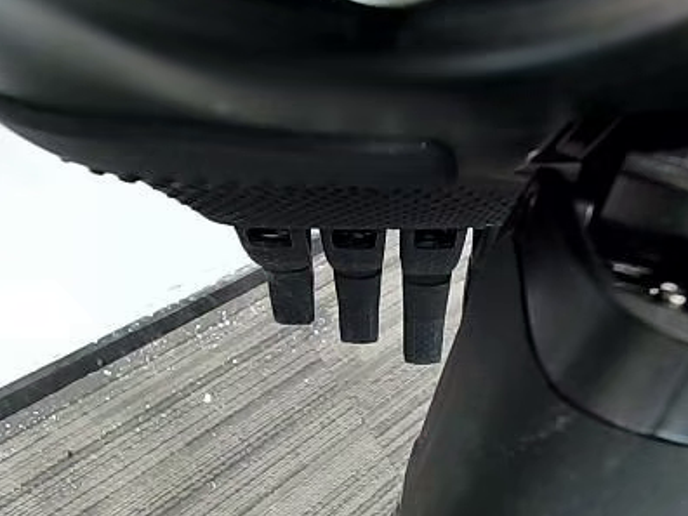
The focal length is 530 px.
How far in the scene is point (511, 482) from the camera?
0.06 m

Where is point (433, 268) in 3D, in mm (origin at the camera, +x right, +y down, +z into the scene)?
(24, 3, 139)

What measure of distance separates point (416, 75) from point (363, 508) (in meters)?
0.63

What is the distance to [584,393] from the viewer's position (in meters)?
0.05

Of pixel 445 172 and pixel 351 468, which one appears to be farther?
pixel 351 468

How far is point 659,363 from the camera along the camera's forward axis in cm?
4.6

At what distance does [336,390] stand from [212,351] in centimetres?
15.1

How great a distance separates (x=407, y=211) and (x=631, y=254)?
0.03m

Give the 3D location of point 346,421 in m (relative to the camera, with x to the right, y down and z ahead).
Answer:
(0.003, 0.200, 0.628)

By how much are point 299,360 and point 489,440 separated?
0.59m

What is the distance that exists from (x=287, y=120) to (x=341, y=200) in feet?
0.07

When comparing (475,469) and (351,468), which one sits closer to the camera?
(475,469)

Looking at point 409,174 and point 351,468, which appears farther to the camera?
point 351,468

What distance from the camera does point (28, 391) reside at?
0.53 metres

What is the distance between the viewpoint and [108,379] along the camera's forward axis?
58.0 cm

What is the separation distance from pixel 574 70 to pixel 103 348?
0.58 metres

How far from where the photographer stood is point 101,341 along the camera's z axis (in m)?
0.55

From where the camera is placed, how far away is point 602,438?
50 mm

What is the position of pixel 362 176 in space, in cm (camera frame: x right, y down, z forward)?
(0.2, -0.9, 6.1)

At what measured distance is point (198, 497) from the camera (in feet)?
1.84

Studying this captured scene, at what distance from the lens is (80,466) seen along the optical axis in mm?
549
